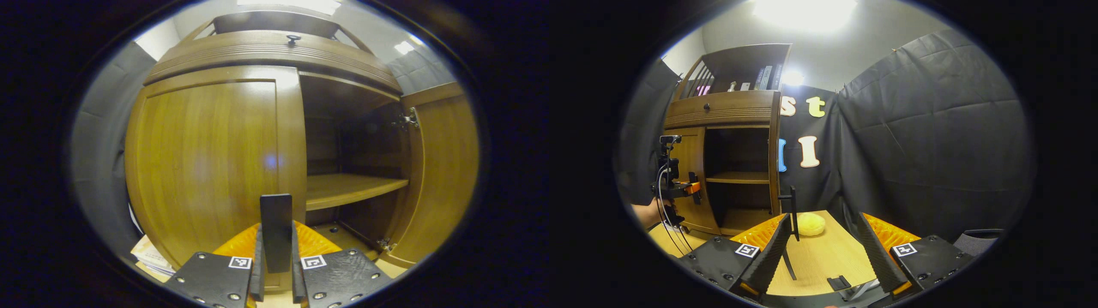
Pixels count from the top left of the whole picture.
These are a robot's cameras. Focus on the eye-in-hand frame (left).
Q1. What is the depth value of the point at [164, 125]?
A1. roughly 13.9 centimeters

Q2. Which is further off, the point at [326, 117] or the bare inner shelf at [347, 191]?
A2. the point at [326, 117]

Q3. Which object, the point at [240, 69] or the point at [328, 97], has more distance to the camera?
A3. the point at [328, 97]

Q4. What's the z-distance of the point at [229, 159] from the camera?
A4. roughly 15.1 centimeters

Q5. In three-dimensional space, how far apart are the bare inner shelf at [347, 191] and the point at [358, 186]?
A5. roughly 4.6 centimeters

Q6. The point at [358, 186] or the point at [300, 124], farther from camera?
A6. the point at [358, 186]

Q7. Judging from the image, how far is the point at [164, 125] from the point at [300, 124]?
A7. roughly 18.1 centimeters

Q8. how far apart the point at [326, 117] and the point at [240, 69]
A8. roughly 40.1 centimeters

